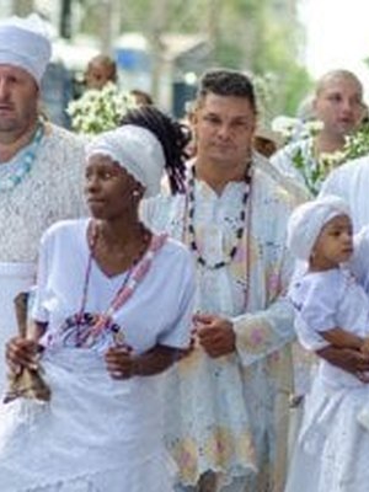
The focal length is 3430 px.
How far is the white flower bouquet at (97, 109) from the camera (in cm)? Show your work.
Endpoints: (70, 121), (135, 97)
Real size ≈ 37.4 cm
Size in pixels = √((135 - 70)² + (121 - 97)²) = 69 px
Distance from the camera = focal length · real size / size in pixels = 3430 · 37.4 / 69 = 1859.2 cm
